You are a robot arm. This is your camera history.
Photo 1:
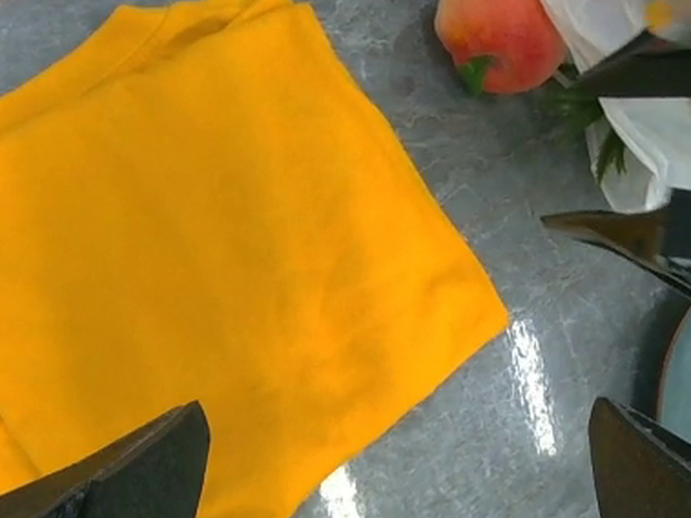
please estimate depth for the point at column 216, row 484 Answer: 32.2 cm
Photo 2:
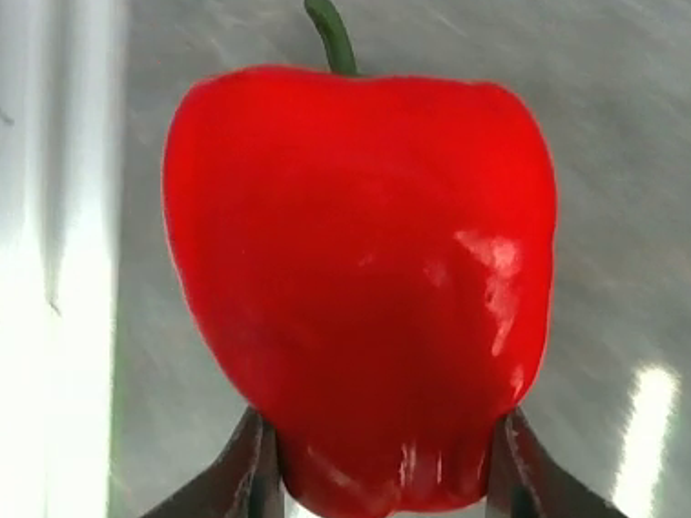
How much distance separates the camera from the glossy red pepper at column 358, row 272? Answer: 11.6 cm
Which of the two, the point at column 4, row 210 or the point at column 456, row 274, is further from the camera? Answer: the point at column 4, row 210
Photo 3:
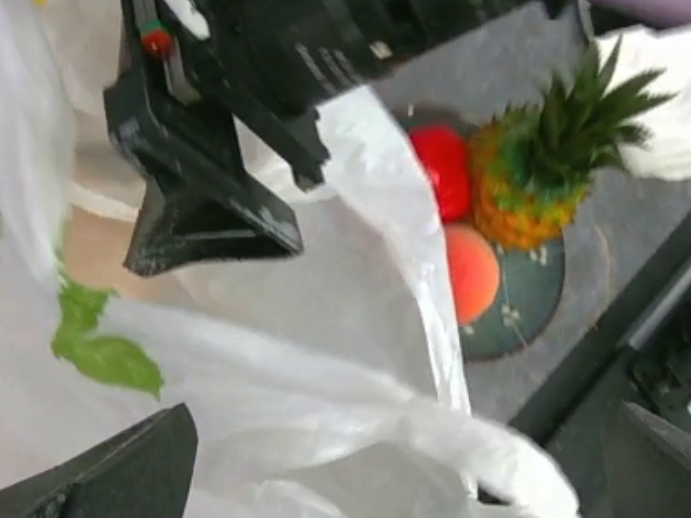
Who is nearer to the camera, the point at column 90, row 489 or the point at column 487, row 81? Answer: the point at column 90, row 489
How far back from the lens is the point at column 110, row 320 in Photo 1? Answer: 32.5 cm
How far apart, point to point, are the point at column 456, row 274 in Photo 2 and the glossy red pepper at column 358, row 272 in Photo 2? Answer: 1.6 cm
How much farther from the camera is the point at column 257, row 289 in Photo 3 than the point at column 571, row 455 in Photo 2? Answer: 20.5 cm
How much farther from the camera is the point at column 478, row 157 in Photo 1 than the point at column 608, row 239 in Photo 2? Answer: 21.6 cm
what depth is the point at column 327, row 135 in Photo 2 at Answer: 11.9 cm
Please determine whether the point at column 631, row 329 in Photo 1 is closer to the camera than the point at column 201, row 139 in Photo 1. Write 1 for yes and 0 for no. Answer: 0
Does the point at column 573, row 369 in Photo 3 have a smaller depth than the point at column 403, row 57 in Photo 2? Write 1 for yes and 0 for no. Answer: 0
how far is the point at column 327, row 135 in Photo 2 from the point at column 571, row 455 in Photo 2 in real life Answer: 15.0 cm
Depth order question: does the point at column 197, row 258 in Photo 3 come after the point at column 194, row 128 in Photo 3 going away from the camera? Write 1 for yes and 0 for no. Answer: 1
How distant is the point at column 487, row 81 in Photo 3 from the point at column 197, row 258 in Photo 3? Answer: 44.1 cm
